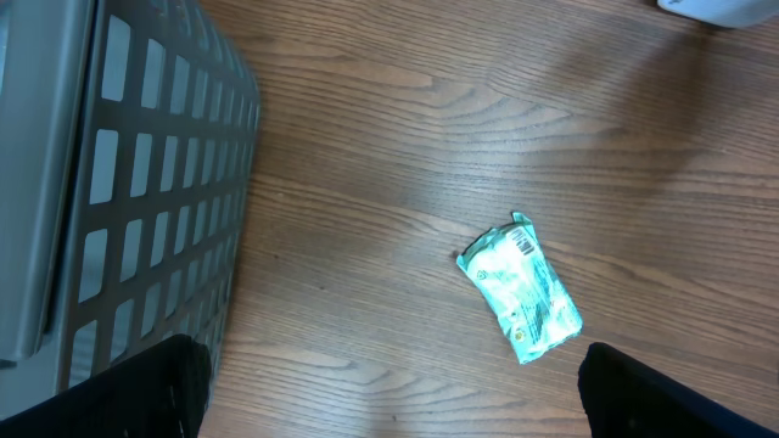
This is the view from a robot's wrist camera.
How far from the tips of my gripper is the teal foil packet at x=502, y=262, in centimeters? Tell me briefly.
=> Right now, the teal foil packet at x=502, y=262 is 28.0 centimeters from the gripper tips.
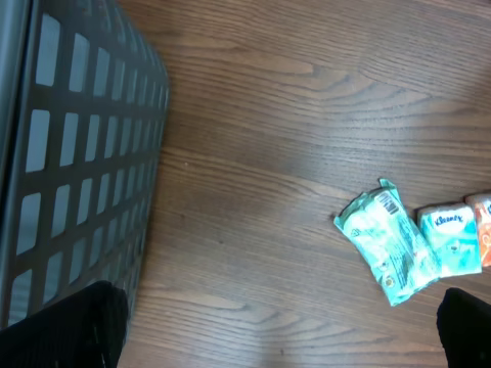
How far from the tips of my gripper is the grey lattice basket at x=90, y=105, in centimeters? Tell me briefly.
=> Right now, the grey lattice basket at x=90, y=105 is 14.6 centimeters from the gripper tips.
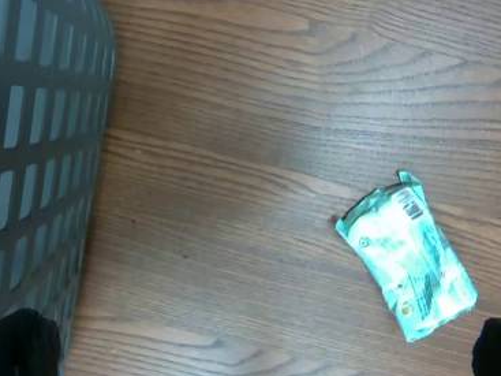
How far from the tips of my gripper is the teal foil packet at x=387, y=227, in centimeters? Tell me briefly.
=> Right now, the teal foil packet at x=387, y=227 is 28.0 centimeters from the gripper tips.
